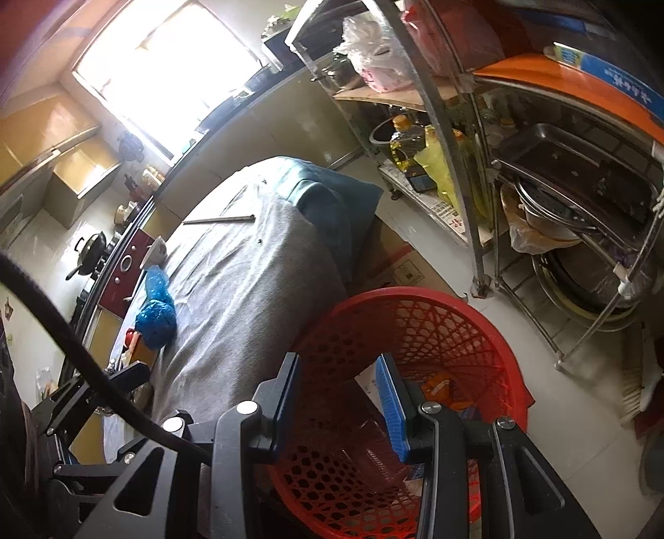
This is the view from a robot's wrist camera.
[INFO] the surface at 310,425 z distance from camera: 0.249 m
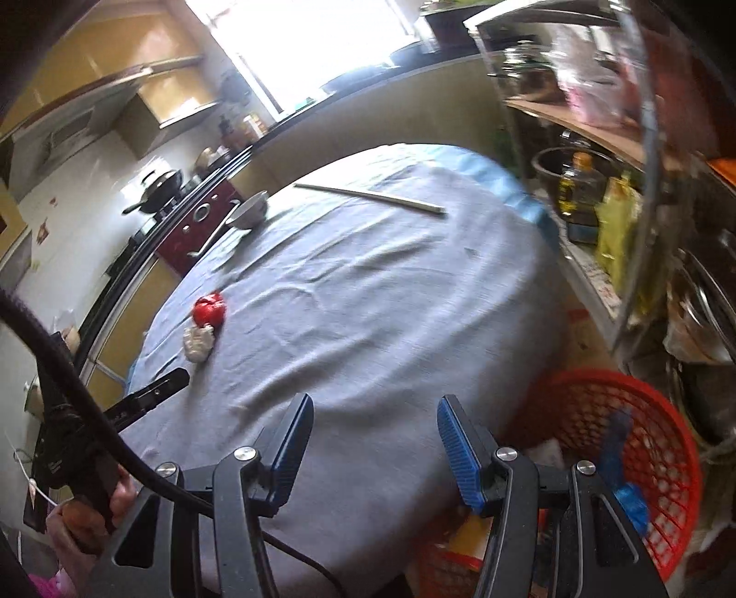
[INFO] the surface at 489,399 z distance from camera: 0.157 m
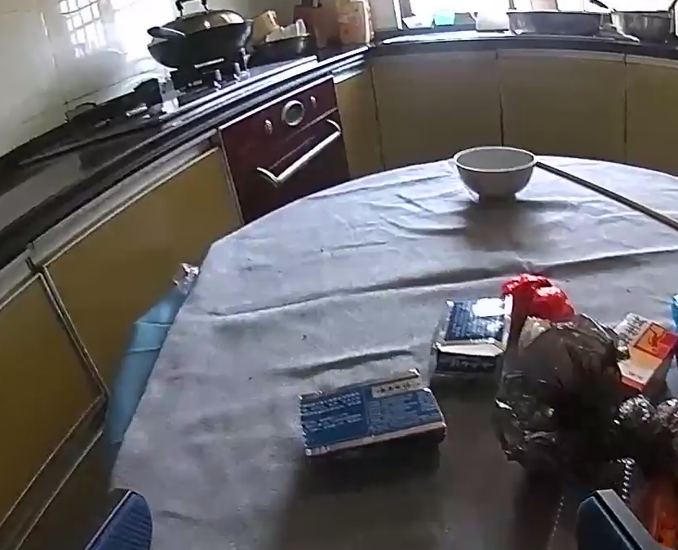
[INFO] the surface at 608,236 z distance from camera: 0.539 m
